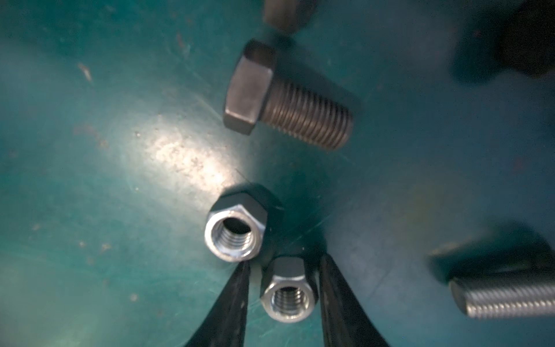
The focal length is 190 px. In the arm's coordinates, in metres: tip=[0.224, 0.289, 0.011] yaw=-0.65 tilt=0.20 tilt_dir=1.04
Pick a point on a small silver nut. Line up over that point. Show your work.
Small silver nut: at (288, 295)
Going straight down, the gripper lands at: (286, 280)
Gap right in the picture: about 0.002 m
Gap up in the picture: about -0.004 m
Picture right, in the arm's axes = (cos(yaw), sin(yaw)) = (cos(-0.65), sin(-0.65)) = (0.796, -0.605)
Picture up, in the arm's axes = (-sin(yaw), cos(yaw)) = (0.605, 0.796)
Move = gap right * picture right + gap up * picture up = 0.002 * (0.796, -0.605) + (-0.004) * (0.605, 0.796) = (-0.001, -0.004) m
New position = tip + move = (0.224, 0.289) + (-0.001, -0.004) = (0.223, 0.285) m
Length of the move = sqrt((-0.001)^2 + (-0.004)^2) = 0.004 m
Already lined up (within 0.02 m)? 0.004 < 0.02, so yes
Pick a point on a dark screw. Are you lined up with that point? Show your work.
Dark screw: at (282, 102)
Going straight down, the gripper lands at: (286, 280)
Gap right in the picture: about -0.003 m
Gap up in the picture: about 0.077 m
Picture right, in the arm's axes = (cos(yaw), sin(yaw)) = (cos(-0.65), sin(-0.65)) = (0.796, -0.605)
Picture up, in the arm's axes = (-sin(yaw), cos(yaw)) = (0.605, 0.796)
Move = gap right * picture right + gap up * picture up = -0.003 * (0.796, -0.605) + 0.077 * (0.605, 0.796) = (0.044, 0.063) m
New position = tip + move = (0.224, 0.289) + (0.044, 0.063) = (0.268, 0.352) m
Length of the move = sqrt(0.044^2 + 0.063^2) = 0.077 m
Lined up (within 0.02 m)? 0.077 >= 0.02, so no
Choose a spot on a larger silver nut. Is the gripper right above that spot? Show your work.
Larger silver nut: at (233, 233)
Going straight down, the gripper lands at: (286, 280)
Gap right in the picture: about -0.025 m
Gap up in the picture: about 0.024 m
Picture right, in the arm's axes = (cos(yaw), sin(yaw)) = (cos(-0.65), sin(-0.65)) = (0.796, -0.605)
Picture up, in the arm's axes = (-sin(yaw), cos(yaw)) = (0.605, 0.796)
Move = gap right * picture right + gap up * picture up = -0.025 * (0.796, -0.605) + 0.024 * (0.605, 0.796) = (-0.005, 0.034) m
New position = tip + move = (0.224, 0.289) + (-0.005, 0.034) = (0.219, 0.323) m
Length of the move = sqrt((-0.005)^2 + 0.034^2) = 0.034 m
Lined up (within 0.02 m)? 0.034 >= 0.02, so no
